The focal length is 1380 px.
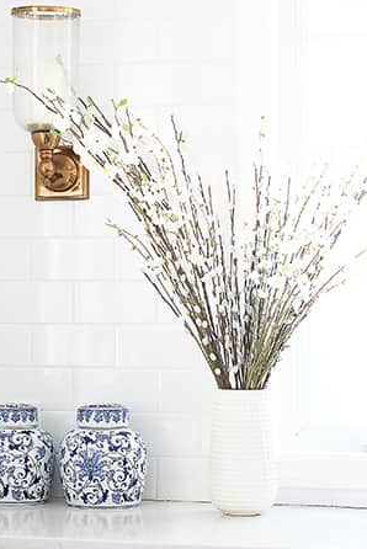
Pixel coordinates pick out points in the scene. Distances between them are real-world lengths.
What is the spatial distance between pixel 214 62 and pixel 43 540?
1.20m

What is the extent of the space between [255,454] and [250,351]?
0.74ft

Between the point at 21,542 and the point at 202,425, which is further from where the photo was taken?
the point at 202,425

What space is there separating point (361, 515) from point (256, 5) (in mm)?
1198

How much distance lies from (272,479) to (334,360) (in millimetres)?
403

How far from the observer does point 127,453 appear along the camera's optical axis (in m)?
3.13

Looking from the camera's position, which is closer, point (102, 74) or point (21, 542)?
point (21, 542)

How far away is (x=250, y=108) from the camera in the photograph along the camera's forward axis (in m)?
3.23

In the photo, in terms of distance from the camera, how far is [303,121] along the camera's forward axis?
3351mm

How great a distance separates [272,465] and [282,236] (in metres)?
0.51

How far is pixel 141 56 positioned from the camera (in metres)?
3.31

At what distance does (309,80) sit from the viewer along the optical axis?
3.35m

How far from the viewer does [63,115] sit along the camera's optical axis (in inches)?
123

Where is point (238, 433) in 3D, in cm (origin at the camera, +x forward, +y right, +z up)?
(304, 12, -35)

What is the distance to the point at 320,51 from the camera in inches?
132

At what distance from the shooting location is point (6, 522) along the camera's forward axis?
2.96 metres

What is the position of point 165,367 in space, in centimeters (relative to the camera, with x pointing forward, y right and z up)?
(329, -4, -22)

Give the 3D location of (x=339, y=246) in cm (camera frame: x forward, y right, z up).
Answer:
(326, 37, 7)

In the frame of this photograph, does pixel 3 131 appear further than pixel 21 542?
Yes

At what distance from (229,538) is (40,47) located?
1207 millimetres

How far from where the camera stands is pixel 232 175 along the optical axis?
3.25m
